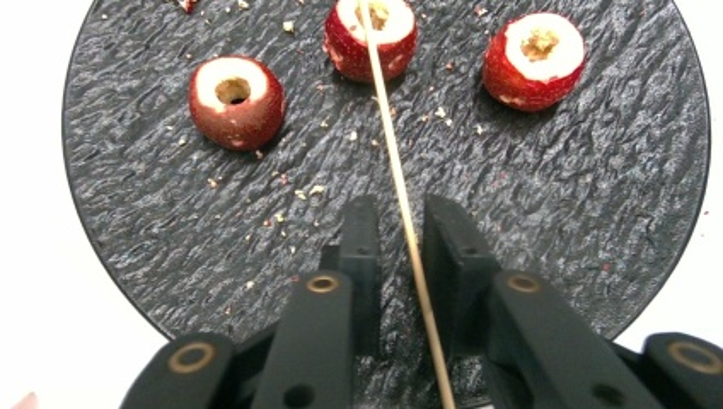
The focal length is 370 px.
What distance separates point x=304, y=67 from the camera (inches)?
5.4in

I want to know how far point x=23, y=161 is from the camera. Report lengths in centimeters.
13.6cm

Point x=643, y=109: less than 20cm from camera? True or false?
true

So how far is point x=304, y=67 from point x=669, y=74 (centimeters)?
12.7cm

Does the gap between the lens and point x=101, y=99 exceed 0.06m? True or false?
true

